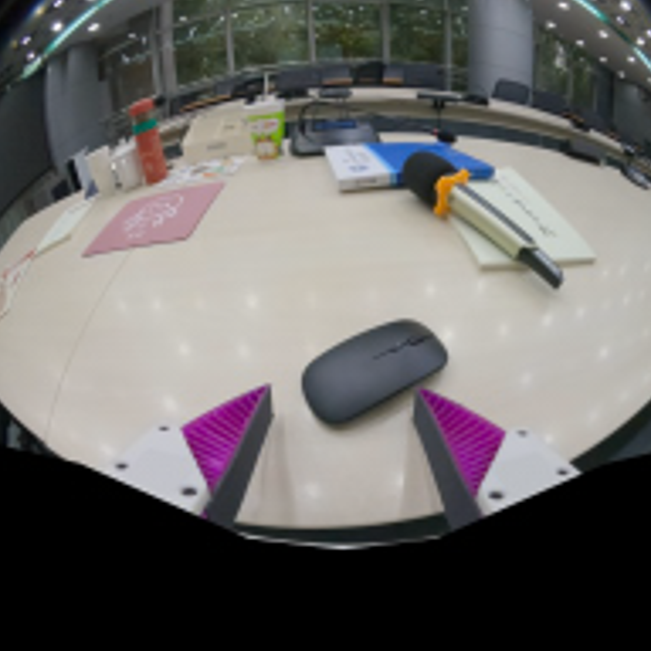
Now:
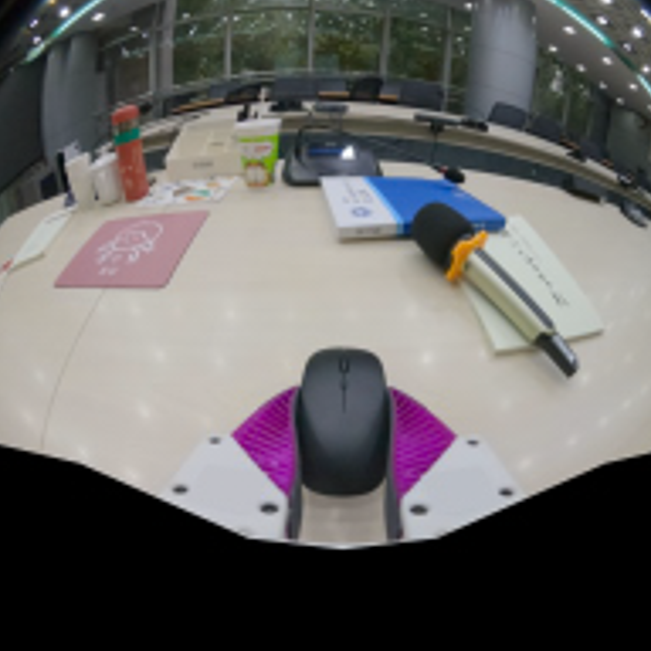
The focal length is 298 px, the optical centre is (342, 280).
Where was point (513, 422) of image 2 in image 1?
[501, 324]
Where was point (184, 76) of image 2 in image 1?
[188, 76]
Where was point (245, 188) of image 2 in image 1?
[257, 161]
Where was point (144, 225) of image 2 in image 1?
[166, 198]
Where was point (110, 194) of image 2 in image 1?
[131, 179]
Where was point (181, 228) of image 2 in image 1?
[201, 197]
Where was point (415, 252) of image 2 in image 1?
[408, 197]
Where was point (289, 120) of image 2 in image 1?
[295, 106]
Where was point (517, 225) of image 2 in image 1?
[506, 175]
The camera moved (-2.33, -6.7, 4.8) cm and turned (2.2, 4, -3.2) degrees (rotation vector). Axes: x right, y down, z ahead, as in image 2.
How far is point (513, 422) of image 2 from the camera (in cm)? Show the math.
Match in image 1: (501, 324)
Lens distortion: too large to triangulate
Depth by eye ≈ 20.9 cm
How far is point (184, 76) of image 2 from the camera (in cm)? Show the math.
Match in image 1: (188, 76)
Lens distortion: too large to triangulate
Depth by eye ≈ 358.0 cm
